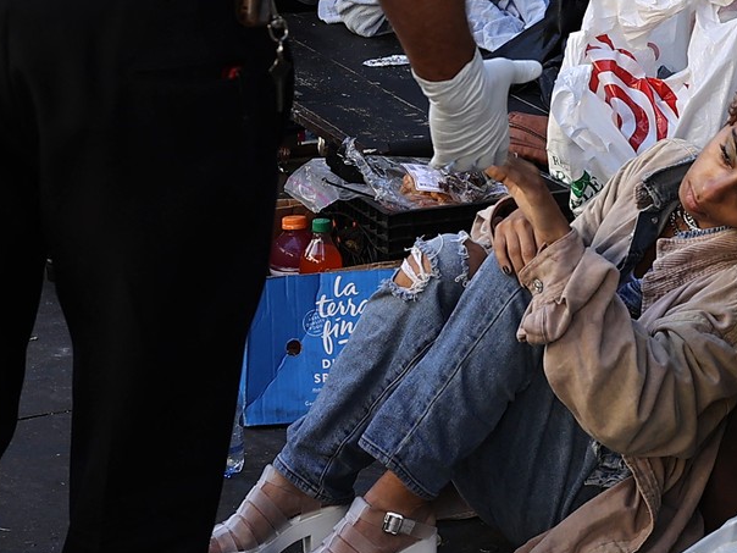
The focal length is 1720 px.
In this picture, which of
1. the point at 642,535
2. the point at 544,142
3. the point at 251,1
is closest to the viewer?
the point at 251,1

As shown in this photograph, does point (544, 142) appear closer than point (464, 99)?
No

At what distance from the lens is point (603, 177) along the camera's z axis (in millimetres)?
4490

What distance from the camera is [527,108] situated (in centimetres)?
546

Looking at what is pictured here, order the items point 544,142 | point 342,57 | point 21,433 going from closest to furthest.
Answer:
point 21,433, point 544,142, point 342,57

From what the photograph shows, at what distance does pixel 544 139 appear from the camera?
4.90 meters

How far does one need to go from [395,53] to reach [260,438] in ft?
7.81

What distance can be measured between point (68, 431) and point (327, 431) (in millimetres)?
977

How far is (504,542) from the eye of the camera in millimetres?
3693

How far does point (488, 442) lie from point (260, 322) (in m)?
0.92

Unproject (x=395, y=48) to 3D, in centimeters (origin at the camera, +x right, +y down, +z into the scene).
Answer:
(10, -83, 627)

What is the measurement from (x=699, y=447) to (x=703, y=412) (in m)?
0.10

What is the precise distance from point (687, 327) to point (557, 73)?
2.38 metres

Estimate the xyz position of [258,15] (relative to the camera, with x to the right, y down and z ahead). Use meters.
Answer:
(-0.14, -0.34, 2.26)

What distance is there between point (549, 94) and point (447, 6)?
10.3ft

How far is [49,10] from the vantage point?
214 cm

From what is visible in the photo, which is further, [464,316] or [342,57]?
[342,57]

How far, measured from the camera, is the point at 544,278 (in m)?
3.11

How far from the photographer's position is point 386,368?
343 cm

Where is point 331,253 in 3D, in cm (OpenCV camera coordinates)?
(-10, -6, 454)

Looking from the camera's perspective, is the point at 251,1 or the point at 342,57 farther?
the point at 342,57

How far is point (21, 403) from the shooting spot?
4353 mm

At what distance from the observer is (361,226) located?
4.66m
